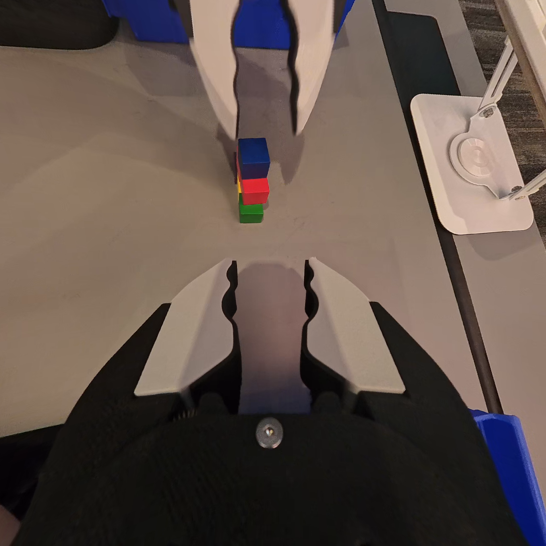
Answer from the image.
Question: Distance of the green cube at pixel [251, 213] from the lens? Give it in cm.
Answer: 24.7 cm

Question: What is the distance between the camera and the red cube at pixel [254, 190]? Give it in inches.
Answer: 8.9 in

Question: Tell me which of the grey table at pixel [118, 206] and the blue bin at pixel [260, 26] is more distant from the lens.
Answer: the blue bin

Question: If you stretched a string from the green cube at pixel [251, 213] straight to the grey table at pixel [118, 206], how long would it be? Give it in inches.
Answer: 5.7 in

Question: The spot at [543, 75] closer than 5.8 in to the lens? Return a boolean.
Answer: false

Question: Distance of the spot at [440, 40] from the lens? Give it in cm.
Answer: 38.7 cm

